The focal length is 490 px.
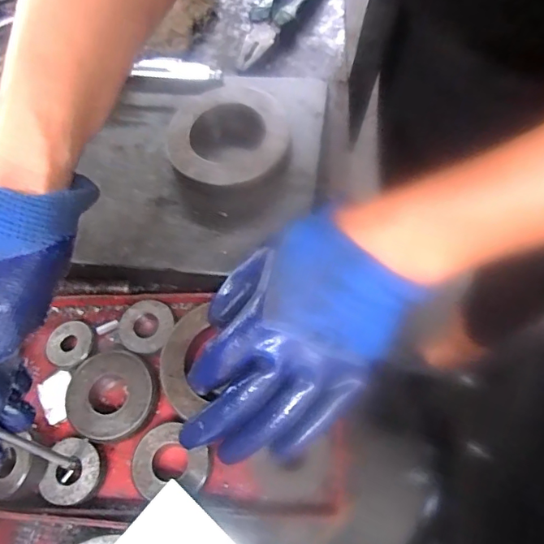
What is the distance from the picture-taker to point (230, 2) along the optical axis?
0.54m

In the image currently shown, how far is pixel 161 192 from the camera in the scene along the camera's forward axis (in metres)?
0.40

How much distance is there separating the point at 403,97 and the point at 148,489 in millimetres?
401

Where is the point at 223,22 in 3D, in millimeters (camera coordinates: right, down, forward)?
(-51, -263, 525)

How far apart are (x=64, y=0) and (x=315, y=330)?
0.21 meters

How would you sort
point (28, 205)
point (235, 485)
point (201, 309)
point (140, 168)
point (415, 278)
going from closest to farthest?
point (28, 205)
point (415, 278)
point (235, 485)
point (201, 309)
point (140, 168)

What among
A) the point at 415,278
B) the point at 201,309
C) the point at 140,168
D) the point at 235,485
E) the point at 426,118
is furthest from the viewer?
the point at 426,118

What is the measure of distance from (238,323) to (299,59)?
318 mm

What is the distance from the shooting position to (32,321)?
220 millimetres

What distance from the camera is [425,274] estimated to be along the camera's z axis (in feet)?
0.88

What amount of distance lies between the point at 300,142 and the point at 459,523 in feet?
1.14

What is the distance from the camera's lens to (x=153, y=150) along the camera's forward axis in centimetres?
41.6

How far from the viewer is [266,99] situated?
0.40 metres

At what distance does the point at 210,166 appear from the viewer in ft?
1.24

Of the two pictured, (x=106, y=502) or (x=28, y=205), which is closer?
(x=28, y=205)

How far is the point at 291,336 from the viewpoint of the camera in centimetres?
27.4

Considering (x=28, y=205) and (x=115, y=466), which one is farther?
(x=115, y=466)

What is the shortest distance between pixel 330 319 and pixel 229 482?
13.4 centimetres

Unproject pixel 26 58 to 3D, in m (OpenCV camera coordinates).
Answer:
(-0.120, -0.104, 0.243)

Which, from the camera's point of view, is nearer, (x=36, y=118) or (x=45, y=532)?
(x=36, y=118)

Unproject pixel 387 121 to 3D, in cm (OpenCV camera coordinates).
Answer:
(11.4, -14.8, 48.5)

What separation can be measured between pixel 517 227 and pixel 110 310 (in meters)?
0.29

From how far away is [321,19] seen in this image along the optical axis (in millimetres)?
521
